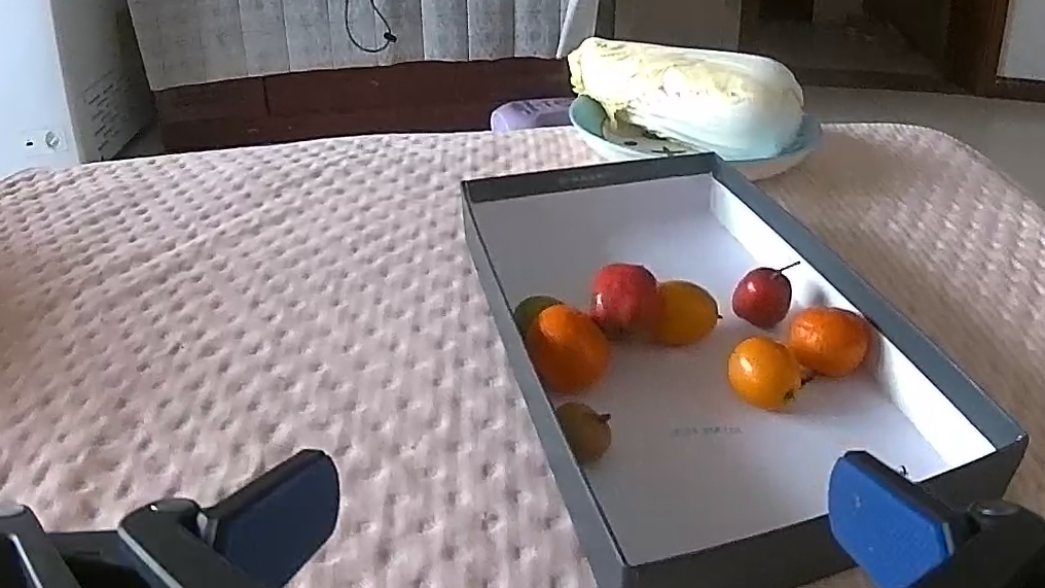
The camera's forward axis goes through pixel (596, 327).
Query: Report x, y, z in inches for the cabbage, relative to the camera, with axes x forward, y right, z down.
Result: (22.8, 3.2, -5.3)
